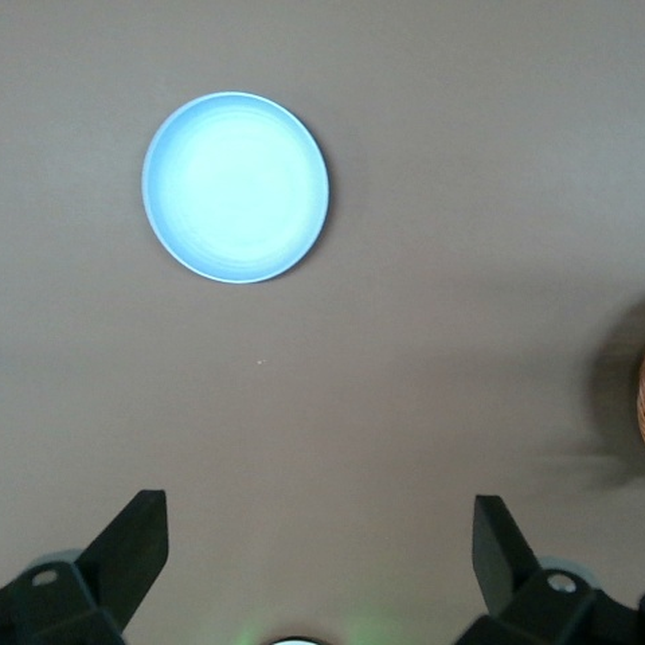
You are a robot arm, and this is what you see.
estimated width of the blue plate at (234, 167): 20.0 cm.
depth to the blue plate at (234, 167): 56.2 cm.
